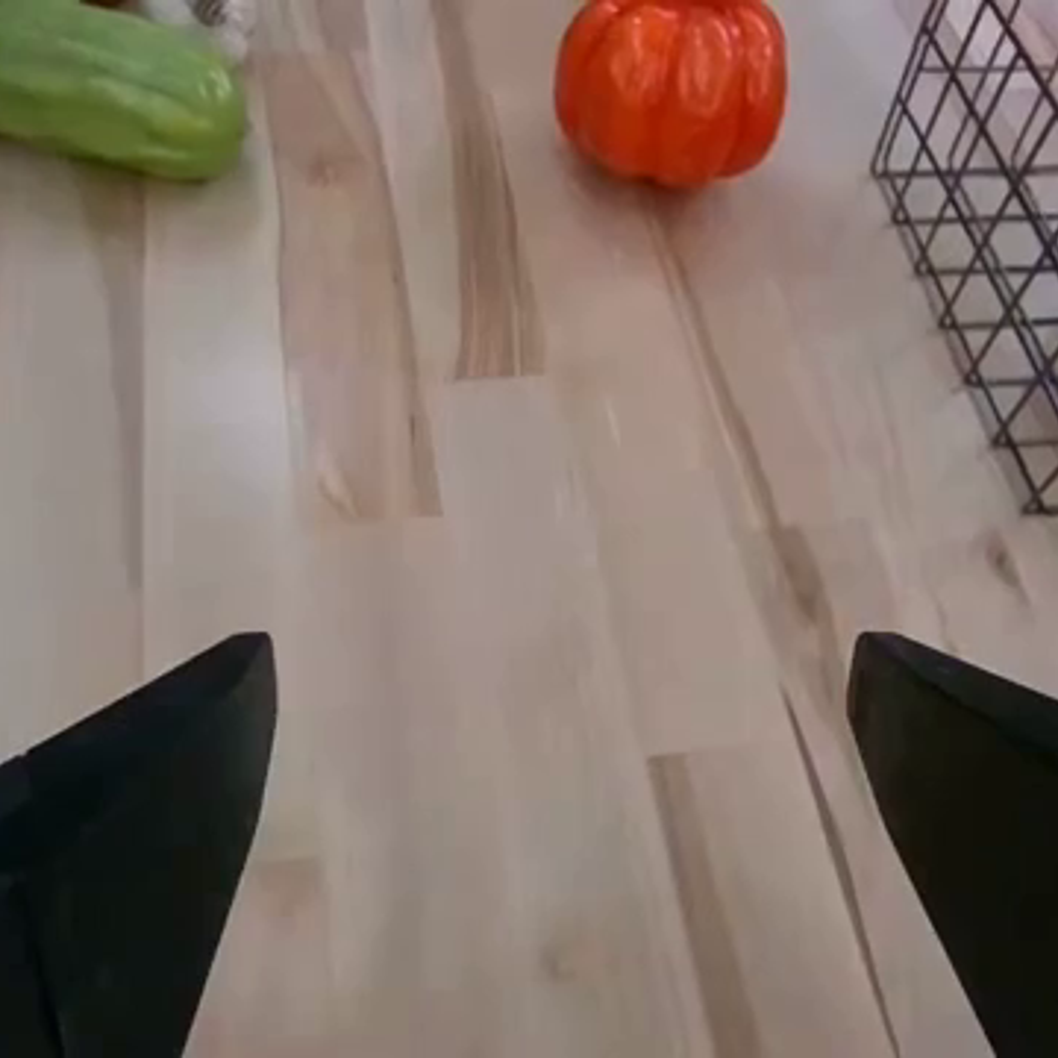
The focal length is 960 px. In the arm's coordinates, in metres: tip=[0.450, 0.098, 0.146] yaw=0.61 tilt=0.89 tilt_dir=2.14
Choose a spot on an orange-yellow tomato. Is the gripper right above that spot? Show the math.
Orange-yellow tomato: pixel (668, 74)
Where the gripper would land: (509, 901)
Error right in the picture ≈ 0.049 m
Error up in the picture ≈ 0.244 m
Picture right, in the arm's axes = (cos(yaw), sin(yaw)) = (cos(0.61), sin(0.61)) = (0.820, 0.573)
Picture up, in the arm's axes = (-sin(yaw), cos(yaw)) = (-0.573, 0.820)
Move = error right * picture right + error up * picture up = 0.049 * (0.820, 0.573) + 0.244 * (-0.573, 0.820) = (-0.100, 0.228) m
Goal = tip + move = (0.450, 0.098) + (-0.100, 0.228) = (0.350, 0.326) m
Distance to move = sqrt((-0.100)^2 + 0.228^2) = 0.249 m
Lined up (within 0.02 m)? 0.249 >= 0.02, so no
